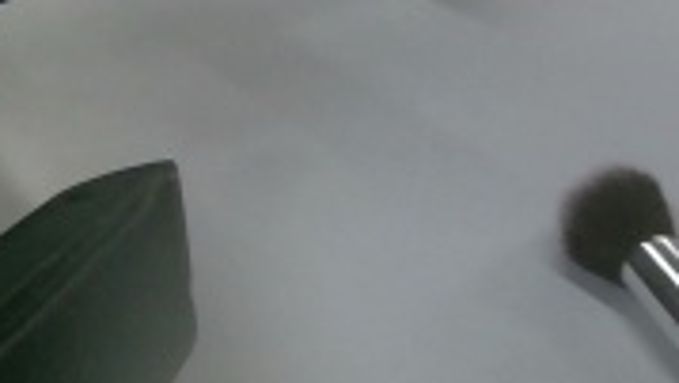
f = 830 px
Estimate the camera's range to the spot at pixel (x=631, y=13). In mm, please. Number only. 361
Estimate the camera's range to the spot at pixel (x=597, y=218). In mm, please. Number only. 230
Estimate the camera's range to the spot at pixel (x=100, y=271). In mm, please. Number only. 77
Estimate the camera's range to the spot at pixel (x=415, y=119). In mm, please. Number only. 323
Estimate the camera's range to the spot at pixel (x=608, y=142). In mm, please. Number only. 289
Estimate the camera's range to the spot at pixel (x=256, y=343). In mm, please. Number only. 248
